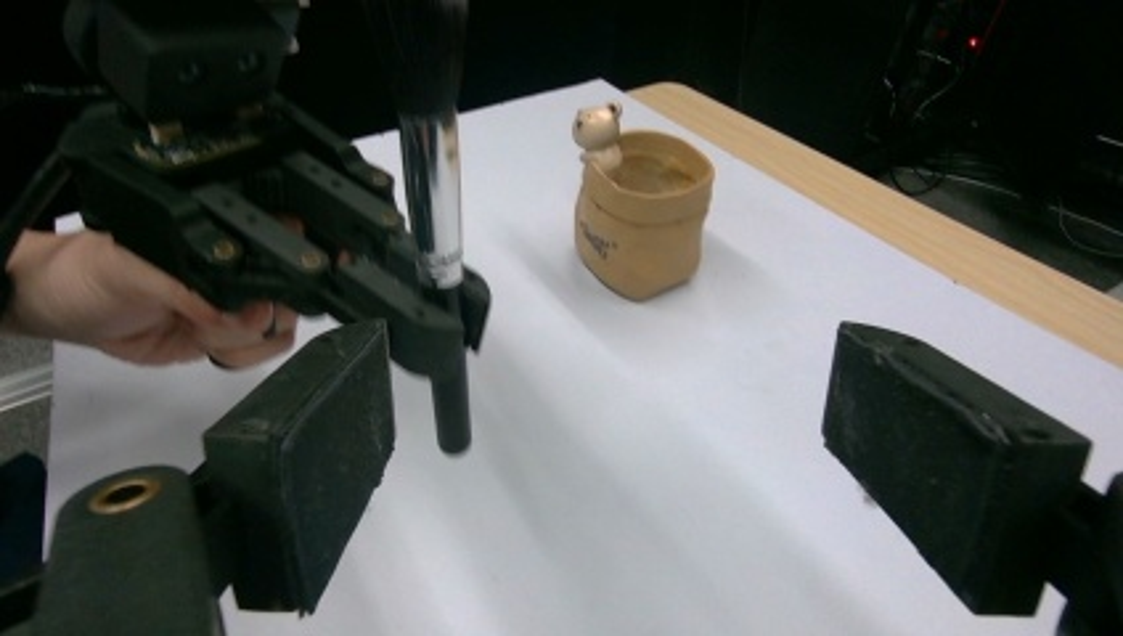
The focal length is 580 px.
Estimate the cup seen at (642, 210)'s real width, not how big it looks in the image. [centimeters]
It's about 7.8 cm across.
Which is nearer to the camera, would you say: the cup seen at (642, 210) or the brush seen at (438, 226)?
The brush is nearer the lens.
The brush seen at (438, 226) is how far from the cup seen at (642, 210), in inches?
roughly 6.9 in
